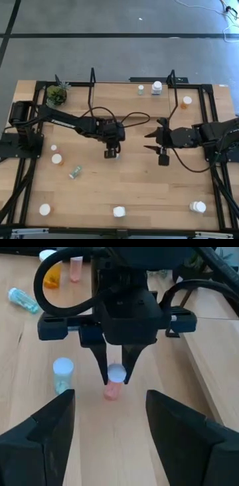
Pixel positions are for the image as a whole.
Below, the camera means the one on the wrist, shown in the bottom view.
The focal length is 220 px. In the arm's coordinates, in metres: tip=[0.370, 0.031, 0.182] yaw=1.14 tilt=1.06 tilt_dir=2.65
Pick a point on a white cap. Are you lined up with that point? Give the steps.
White cap: at (63, 365)
Spot straight below the gripper: (82, 484)
Error right in the image ~ -0.034 m
Error up in the image ~ 0.124 m
Image right, in the arm's axes = (cos(yaw), sin(yaw)) = (cos(1.14), sin(1.14)) = (0.418, 0.909)
Image up, in the arm's axes = (-sin(yaw), cos(yaw)) = (-0.909, 0.418)
Move = error right * image right + error up * image up = -0.034 * (0.418, 0.909) + 0.124 * (-0.909, 0.418) = (-0.127, 0.021) m
Target = tip + move = (0.370, 0.031) + (-0.127, 0.021) = (0.243, 0.052) m
Length of the move = sqrt((-0.127)**2 + 0.021**2) = 0.129 m
Lined up (within 0.02 m)? 0.129 >= 0.02, so no
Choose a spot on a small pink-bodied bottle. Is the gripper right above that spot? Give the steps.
Small pink-bodied bottle: at (114, 382)
Spot straight below the gripper: (82, 484)
Error right in the image ~ 0.035 m
Error up in the image ~ 0.112 m
Image right, in the arm's axes = (cos(yaw), sin(yaw)) = (cos(1.14), sin(1.14)) = (0.418, 0.909)
Image up, in the arm's axes = (-sin(yaw), cos(yaw)) = (-0.909, 0.418)
Move = error right * image right + error up * image up = 0.035 * (0.418, 0.909) + 0.112 * (-0.909, 0.418) = (-0.087, 0.079) m
Target = tip + move = (0.370, 0.031) + (-0.087, 0.079) = (0.283, 0.110) m
Length of the move = sqrt((-0.087)**2 + 0.079**2) = 0.118 m
Lined up (within 0.02 m)? 0.118 >= 0.02, so no
